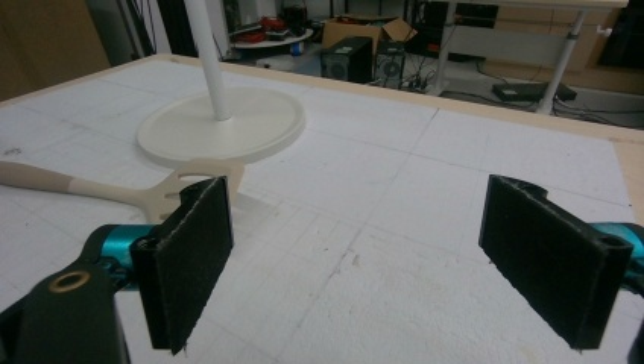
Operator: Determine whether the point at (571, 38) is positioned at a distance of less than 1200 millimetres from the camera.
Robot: No
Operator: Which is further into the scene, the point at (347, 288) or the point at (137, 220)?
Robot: The point at (137, 220)
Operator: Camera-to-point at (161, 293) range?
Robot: About 63 millimetres
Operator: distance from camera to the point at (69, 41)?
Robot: About 1605 millimetres
